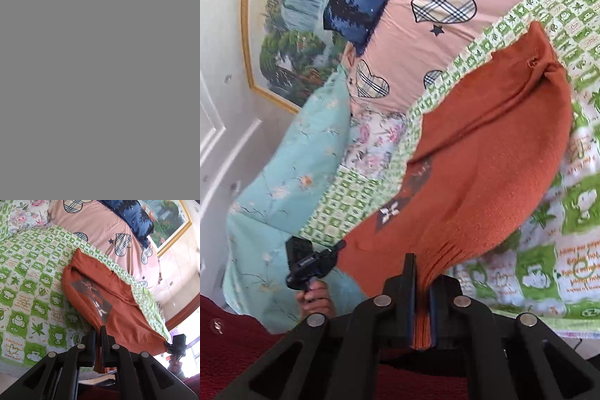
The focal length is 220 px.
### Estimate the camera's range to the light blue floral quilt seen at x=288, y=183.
about 80.8 cm

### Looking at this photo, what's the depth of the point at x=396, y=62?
about 71.0 cm

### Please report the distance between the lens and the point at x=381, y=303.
about 8.0 cm

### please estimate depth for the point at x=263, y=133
about 245.7 cm

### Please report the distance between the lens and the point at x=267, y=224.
about 76.0 cm

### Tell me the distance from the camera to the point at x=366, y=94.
about 92.3 cm

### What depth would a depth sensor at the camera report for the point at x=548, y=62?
about 19.2 cm

